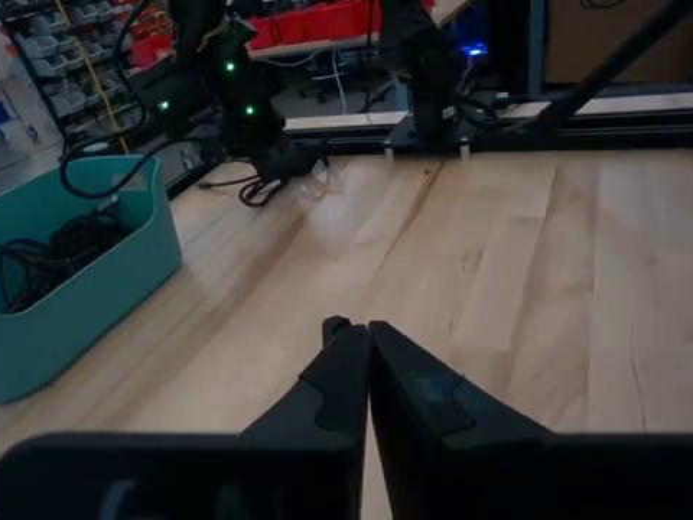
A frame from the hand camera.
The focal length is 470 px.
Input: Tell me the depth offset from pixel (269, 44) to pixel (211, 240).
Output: -162.8 cm.
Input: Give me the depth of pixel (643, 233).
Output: 43.1 cm.
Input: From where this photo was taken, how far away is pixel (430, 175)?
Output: 61.1 cm.
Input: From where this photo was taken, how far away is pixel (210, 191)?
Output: 72.0 cm.
